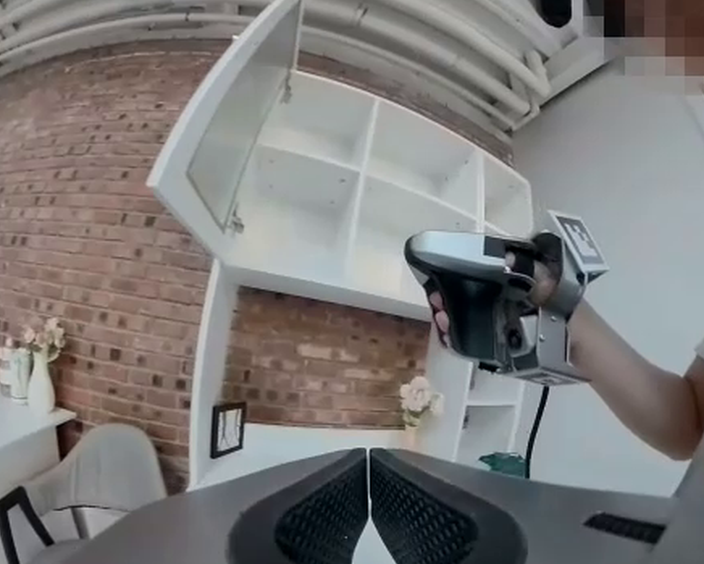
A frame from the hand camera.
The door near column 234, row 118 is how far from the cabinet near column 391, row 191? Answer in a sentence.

I get 45.0 cm.

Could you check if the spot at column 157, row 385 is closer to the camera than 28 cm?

No.

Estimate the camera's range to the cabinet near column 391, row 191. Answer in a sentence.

It's 70.6 cm away.

